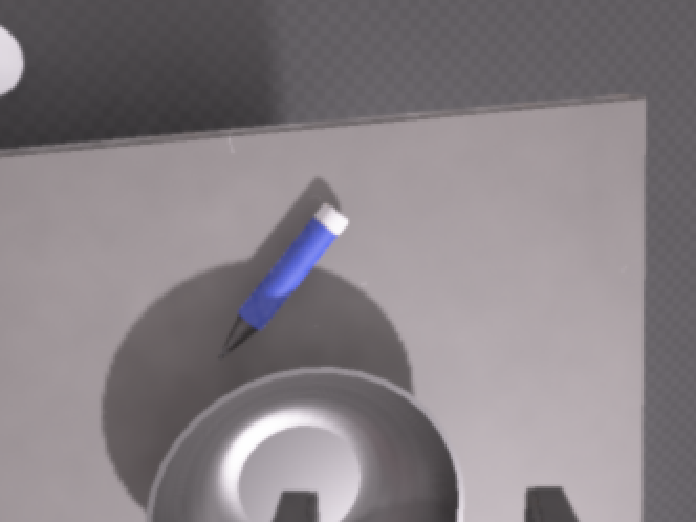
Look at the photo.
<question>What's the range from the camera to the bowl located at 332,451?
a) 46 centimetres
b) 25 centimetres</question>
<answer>a) 46 centimetres</answer>
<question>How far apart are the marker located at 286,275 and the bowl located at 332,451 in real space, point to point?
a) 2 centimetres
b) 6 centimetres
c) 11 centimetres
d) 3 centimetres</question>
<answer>c) 11 centimetres</answer>
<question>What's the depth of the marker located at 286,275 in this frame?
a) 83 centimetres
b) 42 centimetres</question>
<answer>b) 42 centimetres</answer>
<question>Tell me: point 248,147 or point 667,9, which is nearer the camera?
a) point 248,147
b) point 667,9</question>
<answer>a) point 248,147</answer>
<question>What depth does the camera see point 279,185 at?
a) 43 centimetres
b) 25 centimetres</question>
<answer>a) 43 centimetres</answer>
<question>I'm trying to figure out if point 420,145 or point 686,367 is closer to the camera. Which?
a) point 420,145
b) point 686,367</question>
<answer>a) point 420,145</answer>
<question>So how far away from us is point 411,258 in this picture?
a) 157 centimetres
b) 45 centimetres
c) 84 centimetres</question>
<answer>b) 45 centimetres</answer>
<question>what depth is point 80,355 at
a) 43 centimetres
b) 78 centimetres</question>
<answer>a) 43 centimetres</answer>
